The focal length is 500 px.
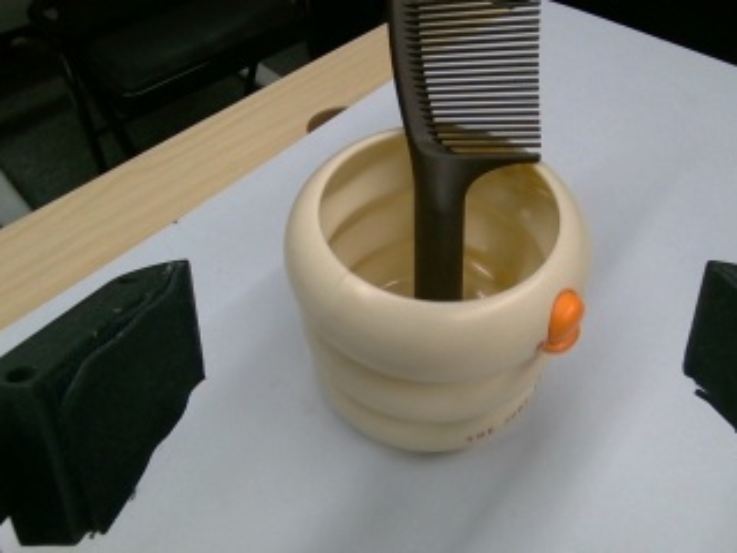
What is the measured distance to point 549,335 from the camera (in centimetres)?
14.4

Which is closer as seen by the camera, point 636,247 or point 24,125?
point 636,247

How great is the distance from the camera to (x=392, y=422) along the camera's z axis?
7.34 inches

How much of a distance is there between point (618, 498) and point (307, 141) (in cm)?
27.5

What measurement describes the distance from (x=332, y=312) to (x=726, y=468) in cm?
18.2

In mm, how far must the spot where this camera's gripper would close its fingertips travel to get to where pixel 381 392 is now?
67

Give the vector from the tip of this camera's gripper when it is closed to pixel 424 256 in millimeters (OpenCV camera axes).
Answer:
(2, -14, 71)

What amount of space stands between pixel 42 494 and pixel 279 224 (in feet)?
0.786

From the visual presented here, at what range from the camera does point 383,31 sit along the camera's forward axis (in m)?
0.475

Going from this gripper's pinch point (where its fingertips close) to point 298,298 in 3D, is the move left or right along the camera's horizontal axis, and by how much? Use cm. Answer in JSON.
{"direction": "left", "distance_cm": 4.1}

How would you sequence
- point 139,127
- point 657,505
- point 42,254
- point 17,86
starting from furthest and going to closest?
point 17,86 → point 139,127 → point 42,254 → point 657,505

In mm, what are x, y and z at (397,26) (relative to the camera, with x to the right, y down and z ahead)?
(10, -84, 166)

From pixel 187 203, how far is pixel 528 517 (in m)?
0.276

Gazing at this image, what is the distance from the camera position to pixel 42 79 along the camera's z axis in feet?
5.350

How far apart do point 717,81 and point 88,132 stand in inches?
45.62

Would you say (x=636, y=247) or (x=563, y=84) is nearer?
(x=636, y=247)

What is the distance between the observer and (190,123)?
1.439m

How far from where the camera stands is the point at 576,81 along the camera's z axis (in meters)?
0.377

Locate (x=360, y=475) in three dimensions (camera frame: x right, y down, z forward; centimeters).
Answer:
(-0.3, 8.1, 20.4)

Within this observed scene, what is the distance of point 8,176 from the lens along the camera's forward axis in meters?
1.349

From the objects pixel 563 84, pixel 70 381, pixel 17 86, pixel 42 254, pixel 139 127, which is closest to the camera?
pixel 70 381

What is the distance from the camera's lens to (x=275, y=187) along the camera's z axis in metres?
0.315

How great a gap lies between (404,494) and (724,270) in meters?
0.155

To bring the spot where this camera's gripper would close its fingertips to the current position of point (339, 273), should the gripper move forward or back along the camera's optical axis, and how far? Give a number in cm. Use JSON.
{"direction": "forward", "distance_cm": 3.7}

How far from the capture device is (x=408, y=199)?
0.717 feet

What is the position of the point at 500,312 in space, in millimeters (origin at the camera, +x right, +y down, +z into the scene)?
(37, 10, 137)

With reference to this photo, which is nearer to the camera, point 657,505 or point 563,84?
point 657,505
